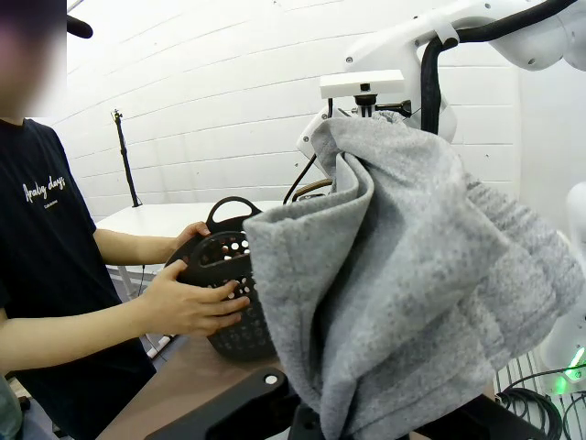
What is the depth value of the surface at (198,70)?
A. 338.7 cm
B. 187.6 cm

B

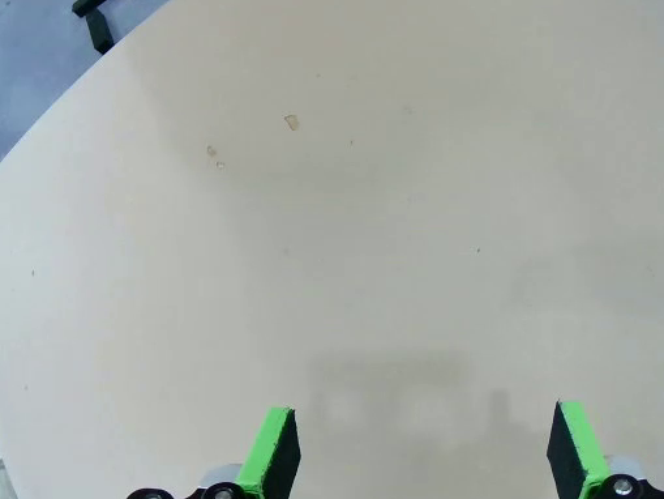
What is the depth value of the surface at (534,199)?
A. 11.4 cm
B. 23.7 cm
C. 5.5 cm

B

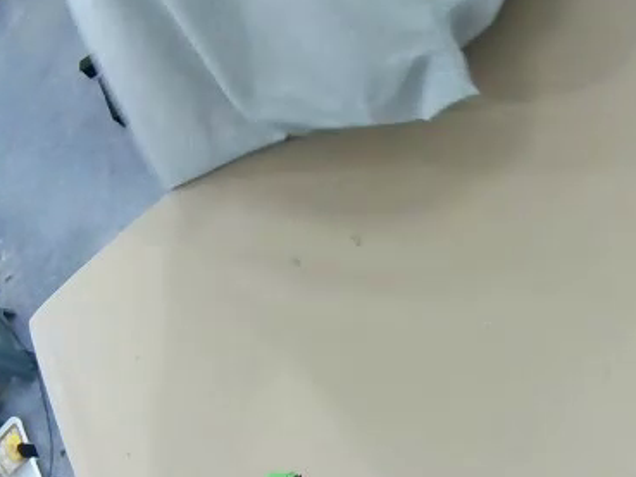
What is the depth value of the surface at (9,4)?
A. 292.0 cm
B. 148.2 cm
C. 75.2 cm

A

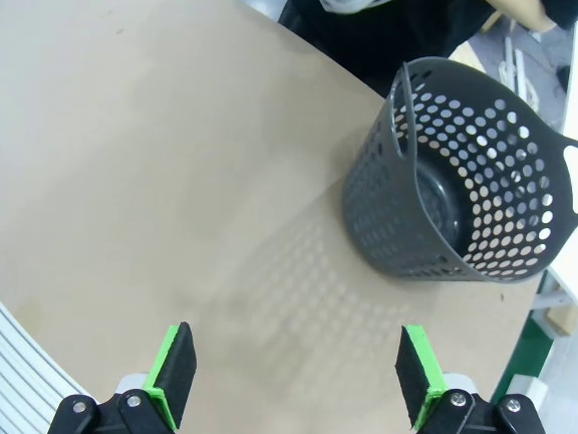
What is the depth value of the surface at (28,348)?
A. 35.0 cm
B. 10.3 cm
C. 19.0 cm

A

